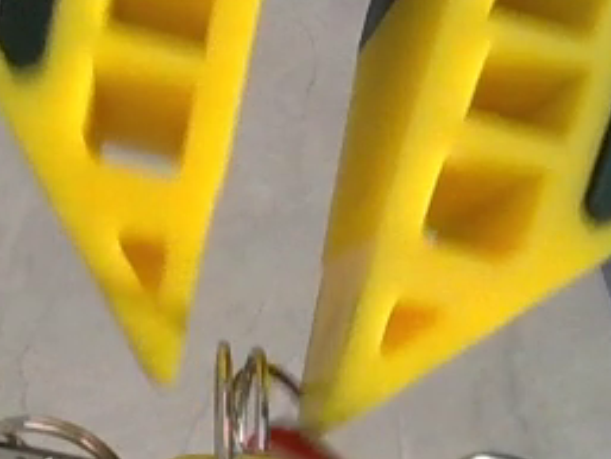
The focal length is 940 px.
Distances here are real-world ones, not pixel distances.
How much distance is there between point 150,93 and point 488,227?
3.9cm

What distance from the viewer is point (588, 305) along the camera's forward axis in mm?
404

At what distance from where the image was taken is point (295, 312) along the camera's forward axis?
1.322ft

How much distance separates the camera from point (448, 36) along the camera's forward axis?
94 millimetres

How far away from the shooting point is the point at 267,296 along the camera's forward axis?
1.341ft

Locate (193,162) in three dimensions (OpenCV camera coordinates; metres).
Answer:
(-0.011, -0.007, 0.092)

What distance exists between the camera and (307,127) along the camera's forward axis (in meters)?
0.48

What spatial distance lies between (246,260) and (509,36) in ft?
1.09

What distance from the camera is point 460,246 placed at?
0.347ft

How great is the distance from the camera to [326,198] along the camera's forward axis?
0.45m

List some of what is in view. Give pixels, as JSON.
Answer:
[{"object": "key", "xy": [303, 445]}]

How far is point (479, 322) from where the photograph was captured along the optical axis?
10.0 cm

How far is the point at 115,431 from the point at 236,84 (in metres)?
0.30

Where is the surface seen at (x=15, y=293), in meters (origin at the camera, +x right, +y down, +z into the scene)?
(-0.130, 0.029, 0.411)
